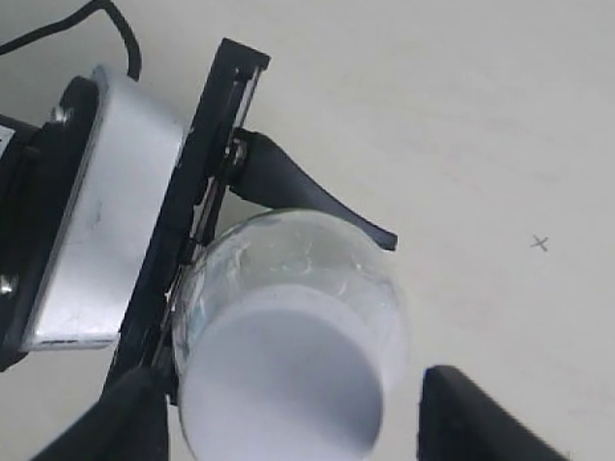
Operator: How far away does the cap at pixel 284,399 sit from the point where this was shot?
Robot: It's roughly 123 millimeters from the lens.
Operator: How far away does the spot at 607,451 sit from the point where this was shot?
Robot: It's roughly 330 millimeters from the lens.
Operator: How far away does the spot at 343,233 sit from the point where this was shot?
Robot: It's roughly 187 millimeters from the lens.
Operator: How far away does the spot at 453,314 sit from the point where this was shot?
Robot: It's roughly 344 millimeters from the lens.
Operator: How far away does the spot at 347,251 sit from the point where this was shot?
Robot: It's roughly 176 millimeters from the lens.
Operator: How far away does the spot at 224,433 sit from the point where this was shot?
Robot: It's roughly 124 millimeters from the lens.
